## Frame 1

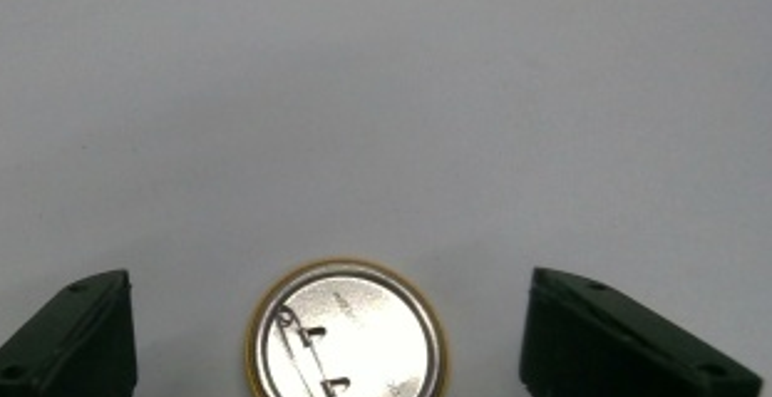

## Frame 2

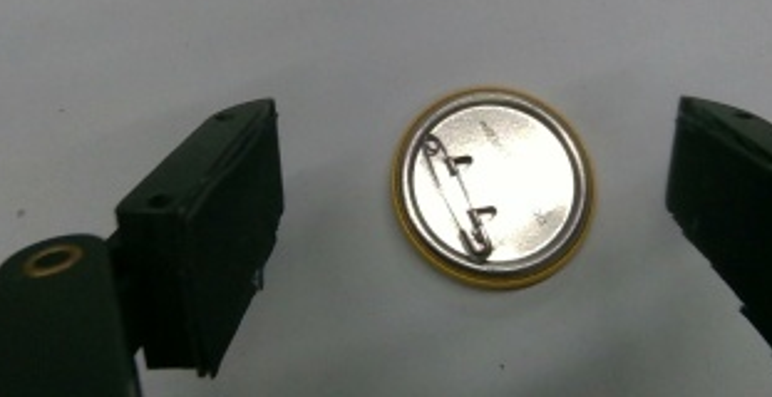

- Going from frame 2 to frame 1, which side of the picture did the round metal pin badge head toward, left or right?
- left
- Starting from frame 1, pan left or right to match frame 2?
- left
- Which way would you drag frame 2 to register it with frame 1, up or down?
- down
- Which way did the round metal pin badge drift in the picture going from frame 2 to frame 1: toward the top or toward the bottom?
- toward the bottom
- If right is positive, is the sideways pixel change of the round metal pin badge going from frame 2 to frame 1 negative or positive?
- negative
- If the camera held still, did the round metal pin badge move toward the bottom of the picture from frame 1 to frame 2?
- no
